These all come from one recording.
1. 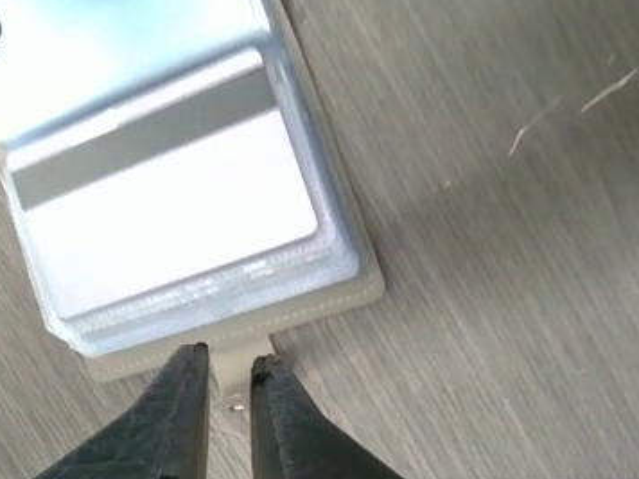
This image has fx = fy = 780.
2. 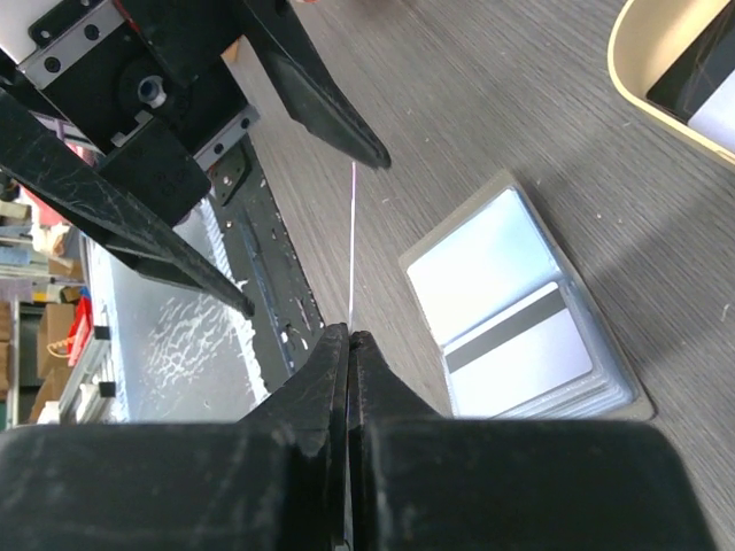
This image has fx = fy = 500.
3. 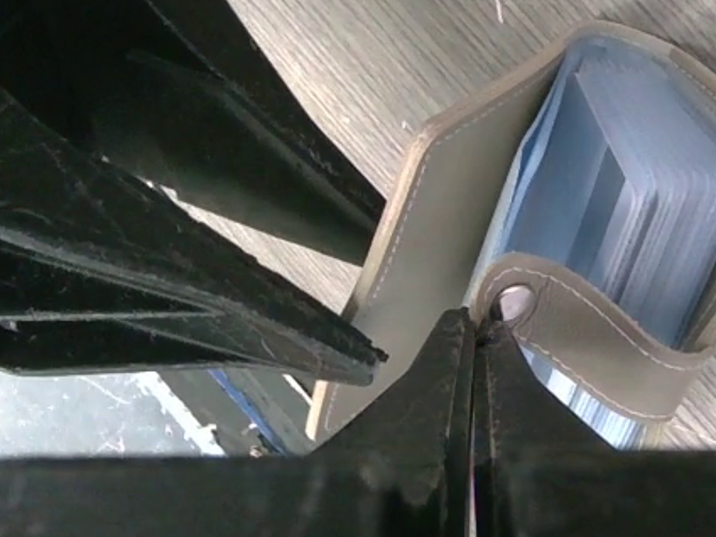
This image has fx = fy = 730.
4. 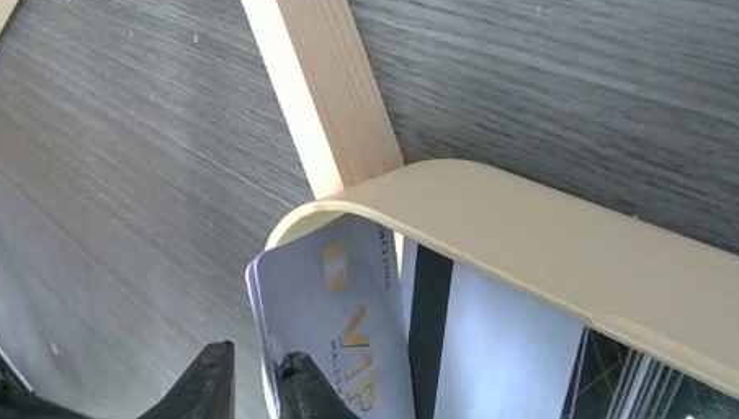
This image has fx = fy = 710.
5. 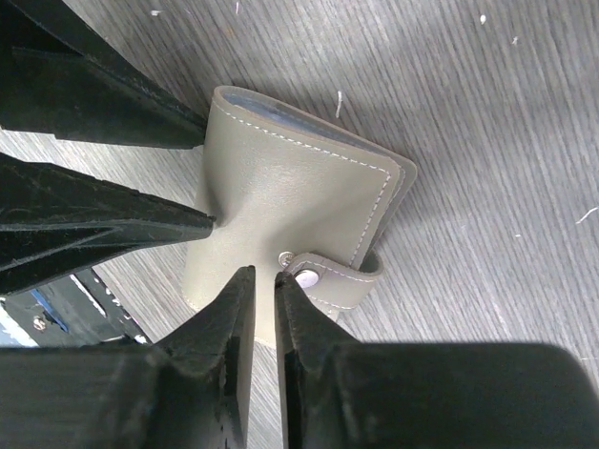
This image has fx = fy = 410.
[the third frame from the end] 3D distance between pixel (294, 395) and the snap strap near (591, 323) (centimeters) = 22.1
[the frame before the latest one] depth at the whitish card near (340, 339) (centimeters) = 16.1
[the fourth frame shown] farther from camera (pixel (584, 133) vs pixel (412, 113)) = pixel (412, 113)
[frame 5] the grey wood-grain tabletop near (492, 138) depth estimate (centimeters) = 14.5
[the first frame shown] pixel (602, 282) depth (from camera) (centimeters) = 23.0
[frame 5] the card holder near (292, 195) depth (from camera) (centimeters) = 14.3
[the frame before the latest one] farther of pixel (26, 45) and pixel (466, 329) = pixel (26, 45)
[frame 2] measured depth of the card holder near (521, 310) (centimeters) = 28.3
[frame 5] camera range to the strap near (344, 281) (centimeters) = 15.6
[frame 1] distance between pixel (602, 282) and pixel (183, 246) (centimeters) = 12.0
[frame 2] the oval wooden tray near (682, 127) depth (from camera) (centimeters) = 21.0
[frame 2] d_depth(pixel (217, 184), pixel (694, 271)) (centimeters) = 37.6
